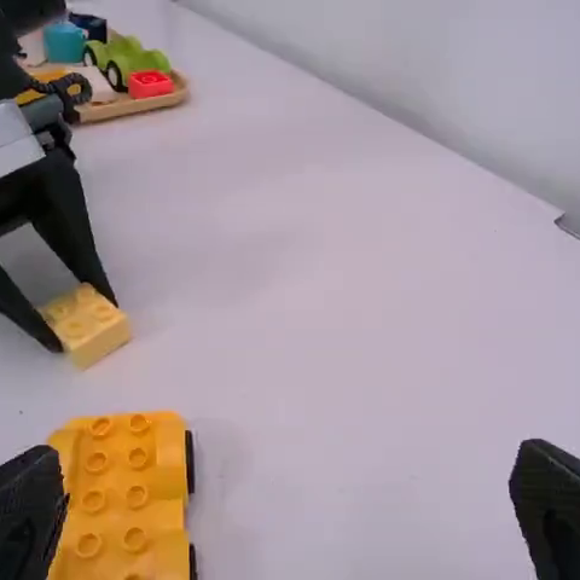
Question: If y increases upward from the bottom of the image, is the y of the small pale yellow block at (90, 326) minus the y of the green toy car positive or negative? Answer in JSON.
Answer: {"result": "negative"}

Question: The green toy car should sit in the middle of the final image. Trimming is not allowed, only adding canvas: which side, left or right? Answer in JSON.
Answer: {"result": "left"}

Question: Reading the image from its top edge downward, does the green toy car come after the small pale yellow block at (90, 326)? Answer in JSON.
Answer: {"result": "no"}

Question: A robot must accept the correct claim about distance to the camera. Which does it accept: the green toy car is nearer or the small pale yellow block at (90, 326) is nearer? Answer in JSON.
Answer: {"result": "the small pale yellow block is nearer"}

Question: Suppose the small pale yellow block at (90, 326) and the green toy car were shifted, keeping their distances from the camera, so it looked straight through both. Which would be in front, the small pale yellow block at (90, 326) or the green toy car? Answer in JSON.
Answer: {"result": "the small pale yellow block"}

